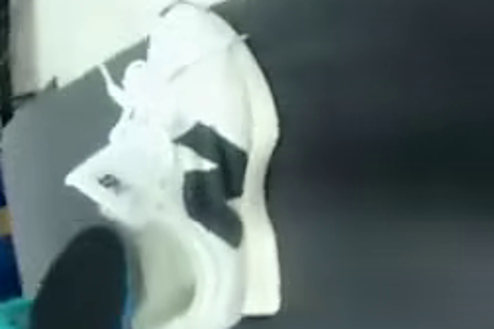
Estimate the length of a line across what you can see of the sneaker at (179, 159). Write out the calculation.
Actual size: about 23.8 cm
Opposite edges: (135, 63), (250, 314)
Apparent size = sqrt((250 - 135)^2 + (314 - 63)^2) = 276 px
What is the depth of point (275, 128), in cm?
32.9
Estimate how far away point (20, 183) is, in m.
0.851
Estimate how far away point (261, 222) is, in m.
0.350
